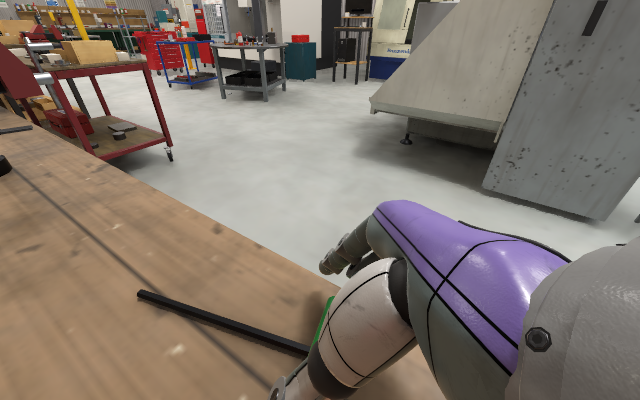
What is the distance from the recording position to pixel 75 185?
369mm

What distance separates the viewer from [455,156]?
263.8 centimetres

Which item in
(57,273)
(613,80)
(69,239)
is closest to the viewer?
(57,273)

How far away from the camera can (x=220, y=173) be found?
7.546 feet

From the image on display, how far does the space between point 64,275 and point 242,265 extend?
0.518 feet

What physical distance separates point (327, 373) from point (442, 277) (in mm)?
59

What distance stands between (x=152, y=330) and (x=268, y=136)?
302.2 centimetres

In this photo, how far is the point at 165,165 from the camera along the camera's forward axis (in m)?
2.420

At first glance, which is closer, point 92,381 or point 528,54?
point 92,381

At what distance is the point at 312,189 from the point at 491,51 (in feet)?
4.857

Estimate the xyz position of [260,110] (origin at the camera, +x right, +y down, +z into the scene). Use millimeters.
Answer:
(-896, -1347, 3974)

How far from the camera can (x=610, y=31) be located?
1.335m

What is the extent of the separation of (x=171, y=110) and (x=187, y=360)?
14.926 feet

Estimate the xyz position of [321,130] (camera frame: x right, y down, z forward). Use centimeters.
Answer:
(1.8, -85.6, 325.0)

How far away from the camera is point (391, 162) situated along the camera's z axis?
251.1 centimetres

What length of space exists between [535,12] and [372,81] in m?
4.900

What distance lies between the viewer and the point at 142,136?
92.82 inches

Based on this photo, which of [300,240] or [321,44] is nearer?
[300,240]

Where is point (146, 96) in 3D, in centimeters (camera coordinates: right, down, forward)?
(-306.6, -182.9, 466.5)

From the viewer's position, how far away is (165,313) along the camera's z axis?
0.208 m

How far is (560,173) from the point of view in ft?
5.605

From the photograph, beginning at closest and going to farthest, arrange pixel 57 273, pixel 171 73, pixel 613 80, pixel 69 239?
pixel 57 273 < pixel 69 239 < pixel 613 80 < pixel 171 73

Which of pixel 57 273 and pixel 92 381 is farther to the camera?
pixel 57 273
